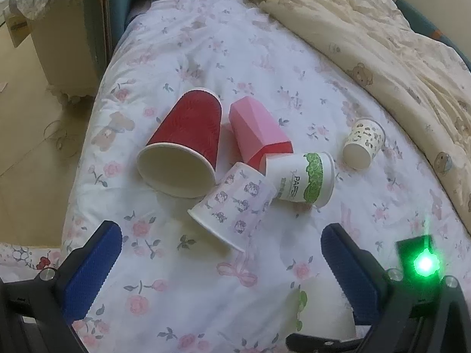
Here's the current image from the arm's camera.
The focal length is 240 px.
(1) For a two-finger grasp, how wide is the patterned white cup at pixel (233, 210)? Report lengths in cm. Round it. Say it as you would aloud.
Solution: Seven centimetres
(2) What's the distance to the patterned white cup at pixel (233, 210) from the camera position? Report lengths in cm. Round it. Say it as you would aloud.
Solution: Twenty-one centimetres
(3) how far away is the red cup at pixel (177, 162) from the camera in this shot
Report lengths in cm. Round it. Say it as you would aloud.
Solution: Twenty-three centimetres
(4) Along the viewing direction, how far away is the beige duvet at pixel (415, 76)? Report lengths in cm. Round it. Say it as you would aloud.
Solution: Fifty centimetres
